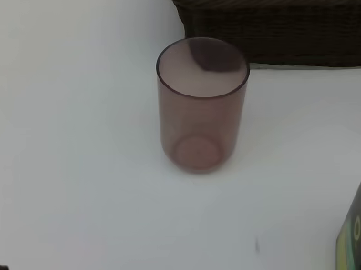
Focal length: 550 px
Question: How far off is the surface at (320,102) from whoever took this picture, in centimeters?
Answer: 52.1 centimeters

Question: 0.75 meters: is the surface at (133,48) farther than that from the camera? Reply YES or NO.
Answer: NO

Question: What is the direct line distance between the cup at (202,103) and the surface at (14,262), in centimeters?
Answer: 18.3 centimeters

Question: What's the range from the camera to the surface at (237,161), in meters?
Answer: 0.474 meters

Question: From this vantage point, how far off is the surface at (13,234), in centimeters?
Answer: 42.5 centimeters

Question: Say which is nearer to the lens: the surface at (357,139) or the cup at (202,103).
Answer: the cup at (202,103)

